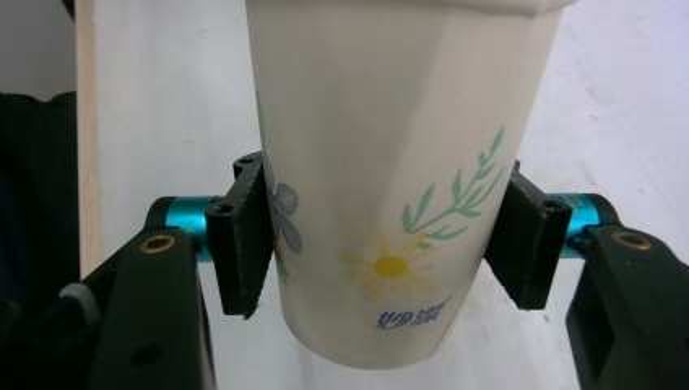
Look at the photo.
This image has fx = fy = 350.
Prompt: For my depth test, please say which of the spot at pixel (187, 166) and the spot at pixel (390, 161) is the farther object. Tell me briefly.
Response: The spot at pixel (187, 166) is more distant.

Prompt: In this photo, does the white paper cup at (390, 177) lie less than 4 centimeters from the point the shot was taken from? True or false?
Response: false

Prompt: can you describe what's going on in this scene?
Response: a black gripper with shiny teal parts is squeezing a pale cup from both sides. the cup has a floral print and some blue lettering near the bottom. behind it is a whitish surface with a wooden edge on the left, and something dark beyond that.

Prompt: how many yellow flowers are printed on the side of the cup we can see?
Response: there's one yellow flower.

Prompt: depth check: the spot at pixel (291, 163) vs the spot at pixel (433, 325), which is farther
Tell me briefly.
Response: The spot at pixel (433, 325) is more distant.

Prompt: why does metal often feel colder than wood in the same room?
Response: metal conducts heat away from your skin faster than wood does, so it feels colder even at the same temperature.

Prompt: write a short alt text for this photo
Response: a robot gripper holds a white paper cup decorated with flowers and leaves over a pale surface.

